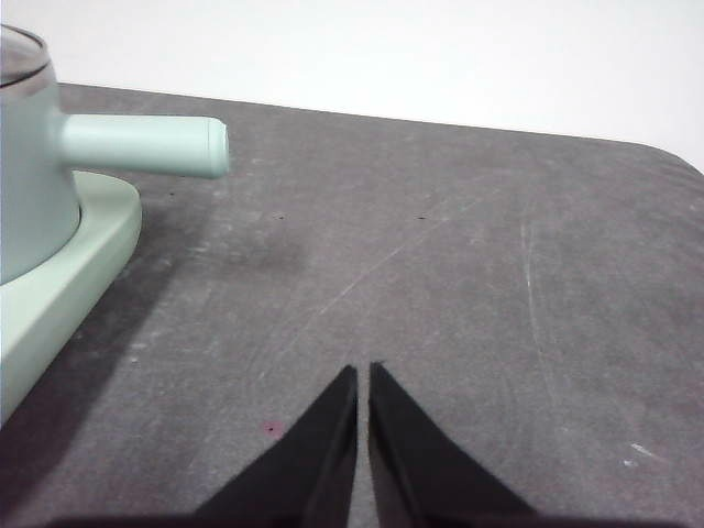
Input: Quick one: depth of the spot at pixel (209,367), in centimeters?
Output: ~27.9 centimeters.
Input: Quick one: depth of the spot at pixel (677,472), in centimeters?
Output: ~25.4 centimeters.
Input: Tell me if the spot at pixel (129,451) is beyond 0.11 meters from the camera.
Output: Yep.
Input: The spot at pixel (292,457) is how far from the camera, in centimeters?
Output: ~8.0 centimeters.
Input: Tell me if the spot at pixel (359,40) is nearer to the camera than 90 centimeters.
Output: Yep.
